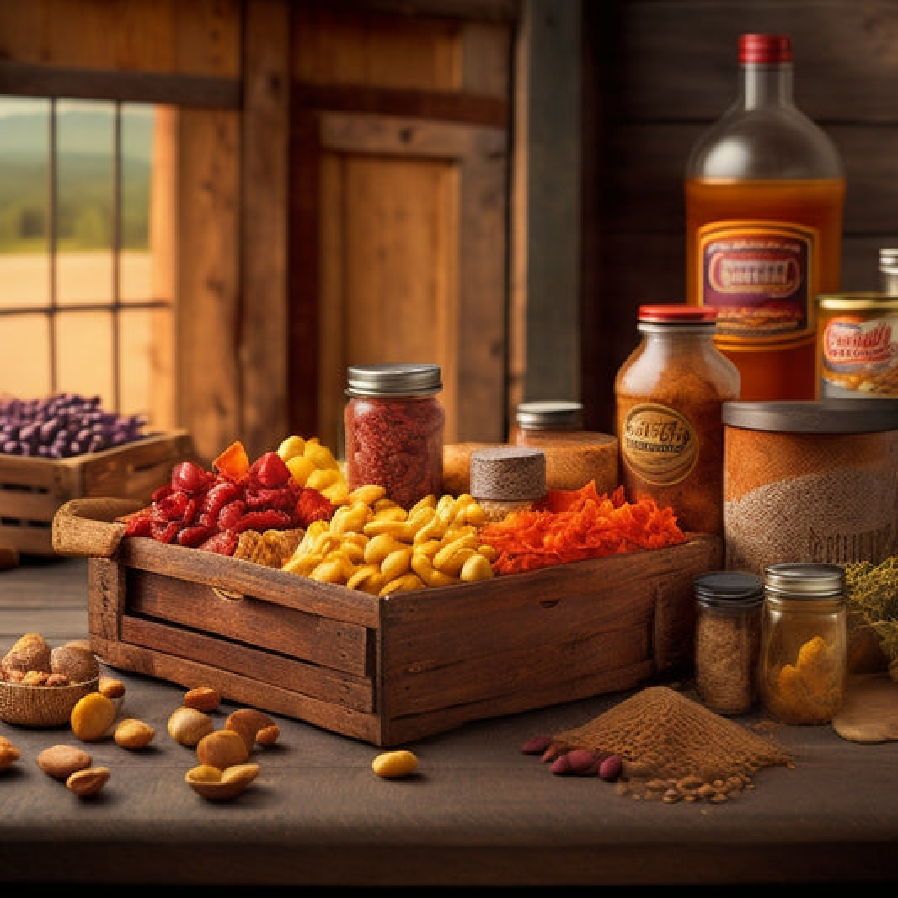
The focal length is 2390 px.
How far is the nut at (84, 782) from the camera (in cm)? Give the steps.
Edge pixels: (66, 787), (110, 775)
Real size ~ 2.7 cm
Size in pixels = sqrt((110 - 66)**2 + (787 - 775)**2) = 46 px
Depth = focal length * real size / size in pixels = 2390 * 2.7 / 46 = 140.3 cm
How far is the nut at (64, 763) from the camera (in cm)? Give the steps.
Edge pixels: (37, 762), (92, 762)
Real size ~ 3.4 cm
Size in pixels = 92 - 37 = 55 px
Depth = focal length * real size / size in pixels = 2390 * 3.4 / 55 = 147.7 cm
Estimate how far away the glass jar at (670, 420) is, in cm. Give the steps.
Edge pixels: (711, 308), (682, 529)
Real size ~ 15.8 cm
Size in pixels = sqrt((711 - 682)**2 + (529 - 308)**2) = 223 px
Depth = focal length * real size / size in pixels = 2390 * 15.8 / 223 = 169.3 cm
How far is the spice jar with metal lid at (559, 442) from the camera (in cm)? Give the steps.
Edge pixels: (513, 441), (618, 441)
Real size ~ 7.6 cm
Size in pixels = 618 - 513 = 105 px
Depth = focal length * real size / size in pixels = 2390 * 7.6 / 105 = 173.0 cm
